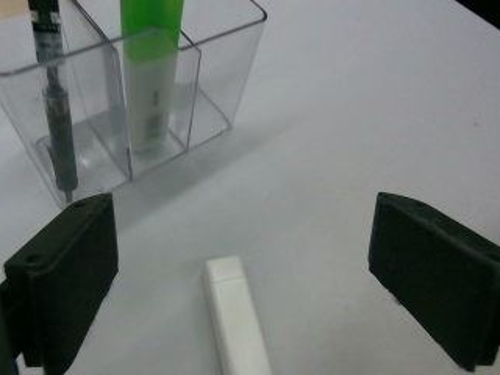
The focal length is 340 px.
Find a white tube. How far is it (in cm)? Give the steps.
Position in the image: (236, 317)
Edge pixels: (212, 323), (255, 313)
Apparent span = sqrt((255 - 212)^2 + (323 - 313)^2) = 44 px
Actual span ≈ 2.1 cm
Distance = focal length * actual span / apparent span = 340 * 2.1 / 44 = 16.2 cm
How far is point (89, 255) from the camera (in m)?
0.077
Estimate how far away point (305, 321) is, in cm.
18.2
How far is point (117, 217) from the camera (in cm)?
19.7
